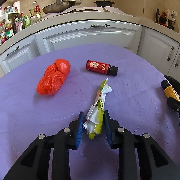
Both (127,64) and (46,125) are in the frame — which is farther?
(127,64)

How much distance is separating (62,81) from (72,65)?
8.4cm

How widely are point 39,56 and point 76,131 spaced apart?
340 mm

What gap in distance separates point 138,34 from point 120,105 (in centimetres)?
71.4

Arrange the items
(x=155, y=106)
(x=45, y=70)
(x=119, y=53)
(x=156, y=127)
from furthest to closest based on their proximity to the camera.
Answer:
1. (x=119, y=53)
2. (x=45, y=70)
3. (x=155, y=106)
4. (x=156, y=127)

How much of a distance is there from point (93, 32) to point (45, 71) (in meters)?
0.45

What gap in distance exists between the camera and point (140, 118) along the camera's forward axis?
111mm

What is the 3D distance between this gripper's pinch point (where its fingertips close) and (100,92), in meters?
0.04

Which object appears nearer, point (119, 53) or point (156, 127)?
point (156, 127)

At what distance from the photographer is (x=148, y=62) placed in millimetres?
589

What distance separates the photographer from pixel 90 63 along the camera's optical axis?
0.604 feet

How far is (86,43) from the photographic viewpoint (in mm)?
488

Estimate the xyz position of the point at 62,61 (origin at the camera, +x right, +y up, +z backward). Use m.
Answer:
(-0.059, 0.060, -0.166)

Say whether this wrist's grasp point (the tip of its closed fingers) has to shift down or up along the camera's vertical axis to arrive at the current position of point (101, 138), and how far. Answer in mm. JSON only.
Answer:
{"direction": "down", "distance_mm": 25}

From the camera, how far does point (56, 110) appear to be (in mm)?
133

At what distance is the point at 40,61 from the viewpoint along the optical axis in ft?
0.86

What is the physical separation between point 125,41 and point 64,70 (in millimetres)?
609

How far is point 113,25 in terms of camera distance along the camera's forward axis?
1.413ft

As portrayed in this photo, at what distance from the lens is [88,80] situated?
0.18 meters

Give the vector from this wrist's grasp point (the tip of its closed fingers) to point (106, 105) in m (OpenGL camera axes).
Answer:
(0.021, 0.014, -0.005)

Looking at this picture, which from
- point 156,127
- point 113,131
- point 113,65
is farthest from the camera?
point 113,65

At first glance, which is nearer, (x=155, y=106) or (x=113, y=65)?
(x=155, y=106)

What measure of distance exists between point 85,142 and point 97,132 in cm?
2.4

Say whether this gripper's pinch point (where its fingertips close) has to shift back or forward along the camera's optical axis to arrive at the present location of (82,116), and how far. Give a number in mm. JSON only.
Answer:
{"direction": "back", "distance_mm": 21}

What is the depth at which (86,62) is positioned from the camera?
22.7 centimetres

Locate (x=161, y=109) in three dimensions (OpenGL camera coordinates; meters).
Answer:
(0.133, -0.036, -0.114)

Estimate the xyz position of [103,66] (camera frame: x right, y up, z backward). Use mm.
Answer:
(29, 50, -176)
